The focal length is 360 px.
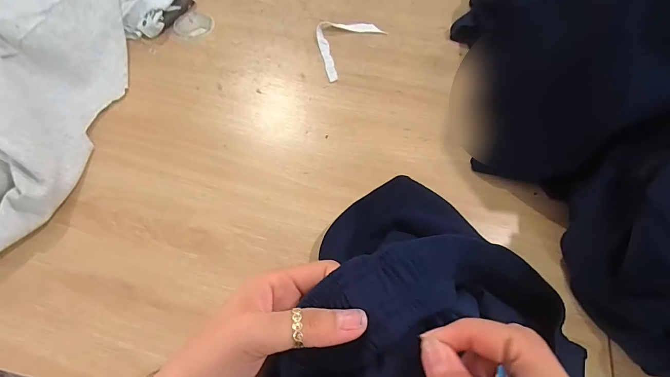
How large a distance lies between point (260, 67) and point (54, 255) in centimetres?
35.1

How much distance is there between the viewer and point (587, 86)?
0.38 m

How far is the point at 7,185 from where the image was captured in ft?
1.31

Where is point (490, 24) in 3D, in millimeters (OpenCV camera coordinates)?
(216, -226, 498)

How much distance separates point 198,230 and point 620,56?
47.4 centimetres

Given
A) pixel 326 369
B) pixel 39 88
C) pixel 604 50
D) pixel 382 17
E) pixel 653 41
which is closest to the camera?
pixel 326 369

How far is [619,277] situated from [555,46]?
0.809ft

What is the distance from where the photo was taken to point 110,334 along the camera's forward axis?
14.58 inches

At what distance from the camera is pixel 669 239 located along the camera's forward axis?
0.916 ft

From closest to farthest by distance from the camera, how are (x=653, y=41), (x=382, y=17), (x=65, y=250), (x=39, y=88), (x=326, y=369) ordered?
(x=326, y=369)
(x=653, y=41)
(x=65, y=250)
(x=39, y=88)
(x=382, y=17)

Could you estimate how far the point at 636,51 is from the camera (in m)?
0.34

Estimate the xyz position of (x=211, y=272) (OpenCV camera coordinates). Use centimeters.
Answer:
(-13.5, 9.3, 39.5)

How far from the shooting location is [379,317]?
180 mm

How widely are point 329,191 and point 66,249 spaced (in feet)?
0.99

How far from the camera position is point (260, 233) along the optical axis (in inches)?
16.40

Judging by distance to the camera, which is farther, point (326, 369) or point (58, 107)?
point (58, 107)

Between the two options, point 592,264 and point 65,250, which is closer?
point 592,264

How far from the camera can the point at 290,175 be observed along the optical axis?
17.71 inches

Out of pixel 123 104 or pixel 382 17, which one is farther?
pixel 382 17

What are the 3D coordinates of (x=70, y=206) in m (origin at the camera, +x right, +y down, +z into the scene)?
(-0.312, 0.021, 0.424)

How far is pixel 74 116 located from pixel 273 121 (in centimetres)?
25.5

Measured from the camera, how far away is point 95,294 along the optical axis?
1.258 ft

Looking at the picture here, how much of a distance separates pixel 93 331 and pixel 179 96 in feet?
1.01
